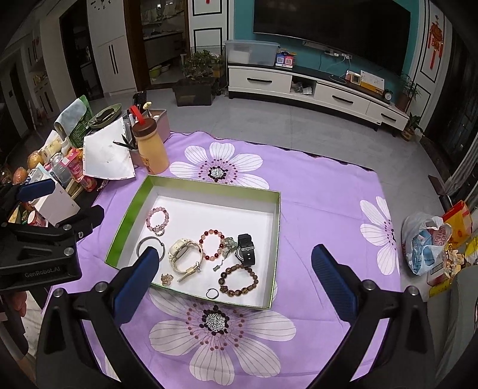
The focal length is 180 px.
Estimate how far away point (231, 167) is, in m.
0.475
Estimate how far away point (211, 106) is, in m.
1.637
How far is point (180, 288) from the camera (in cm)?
28.6
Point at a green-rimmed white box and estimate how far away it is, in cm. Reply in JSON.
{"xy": [198, 207], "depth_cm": 39.3}
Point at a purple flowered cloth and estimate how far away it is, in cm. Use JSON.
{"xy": [193, 343], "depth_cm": 22.7}
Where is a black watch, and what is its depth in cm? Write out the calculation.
Location: (244, 241)
Opposite edges: (243, 234), (251, 266)
Apparent span = sqrt((251 - 243)^2 + (266 - 234)^2) = 33 px
Actual span ≈ 5.4 cm
Distance = focal length * actual span / apparent span = 180 * 5.4 / 33 = 29.5 cm
